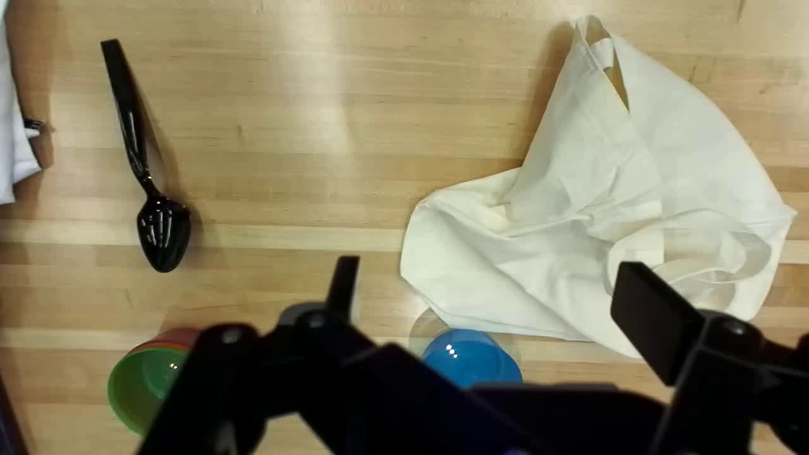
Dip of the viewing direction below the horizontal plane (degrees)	71 deg
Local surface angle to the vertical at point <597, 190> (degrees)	87 deg
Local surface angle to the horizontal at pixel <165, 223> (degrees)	12 deg
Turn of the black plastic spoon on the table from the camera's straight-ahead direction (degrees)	6 deg
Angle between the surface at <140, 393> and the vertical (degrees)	19 deg
